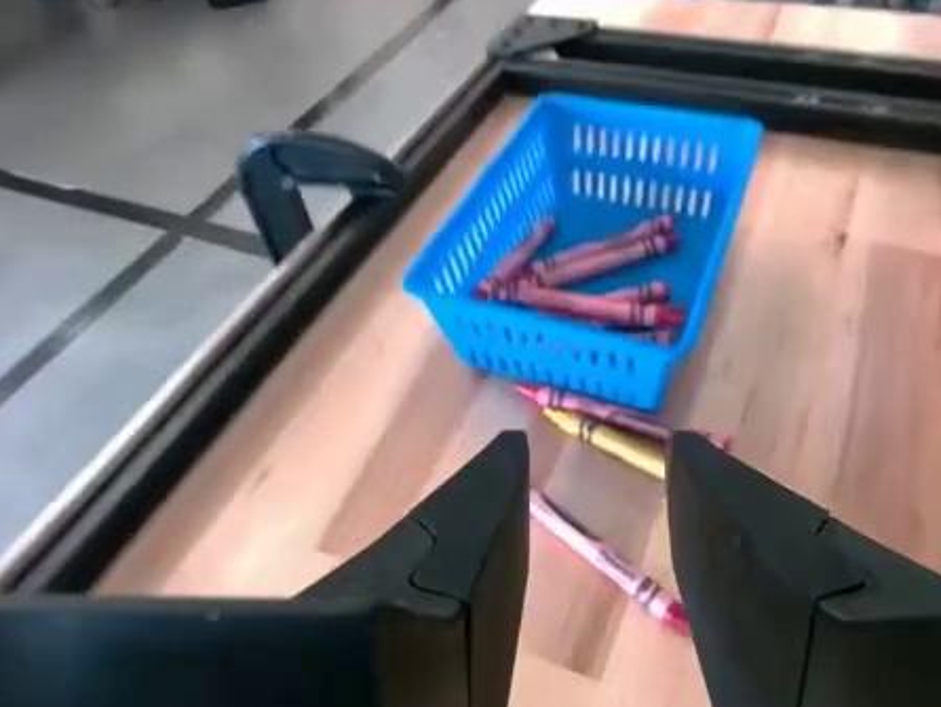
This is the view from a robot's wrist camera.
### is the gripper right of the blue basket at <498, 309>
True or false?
True.

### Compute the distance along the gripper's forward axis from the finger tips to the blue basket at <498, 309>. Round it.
6 inches.

